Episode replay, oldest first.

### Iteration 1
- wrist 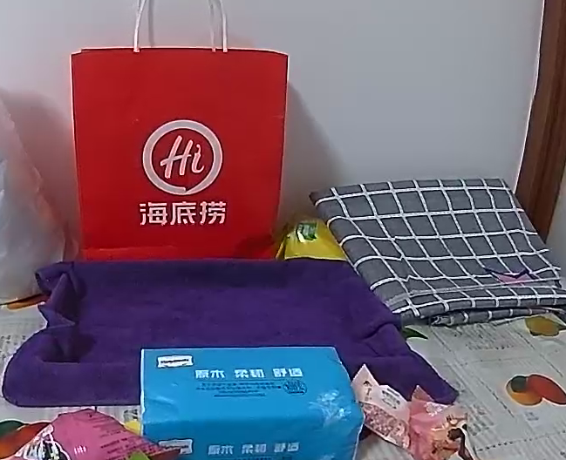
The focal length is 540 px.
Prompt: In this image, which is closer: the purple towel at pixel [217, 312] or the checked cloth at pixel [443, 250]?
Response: The purple towel.

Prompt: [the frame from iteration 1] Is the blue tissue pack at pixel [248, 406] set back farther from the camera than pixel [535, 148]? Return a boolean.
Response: False


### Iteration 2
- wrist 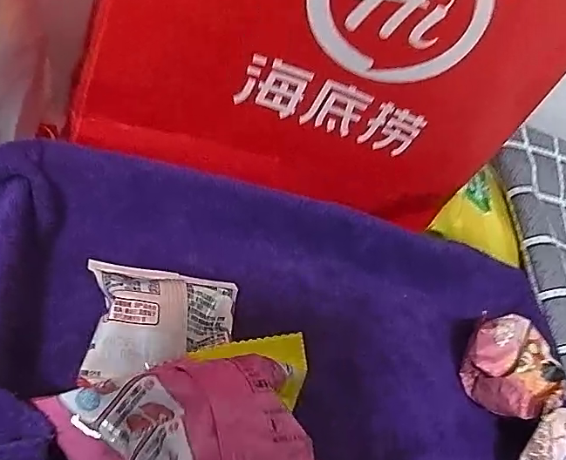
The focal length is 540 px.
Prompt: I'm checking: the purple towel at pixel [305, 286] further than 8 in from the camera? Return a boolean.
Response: True

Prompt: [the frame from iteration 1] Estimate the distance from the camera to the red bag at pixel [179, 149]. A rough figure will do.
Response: Roughly 22 in.

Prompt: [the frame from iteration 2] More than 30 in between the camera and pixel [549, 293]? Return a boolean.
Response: False

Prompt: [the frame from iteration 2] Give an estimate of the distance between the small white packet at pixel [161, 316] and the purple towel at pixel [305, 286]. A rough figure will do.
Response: Roughly 4 in.

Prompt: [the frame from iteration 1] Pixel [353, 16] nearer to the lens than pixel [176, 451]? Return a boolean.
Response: False

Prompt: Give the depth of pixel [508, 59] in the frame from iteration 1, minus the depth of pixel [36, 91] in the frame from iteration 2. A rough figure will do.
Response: 21 in.

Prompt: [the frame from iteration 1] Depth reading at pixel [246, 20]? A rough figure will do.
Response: Roughly 25 in.

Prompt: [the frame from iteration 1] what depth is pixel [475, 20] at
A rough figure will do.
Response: Roughly 29 in.

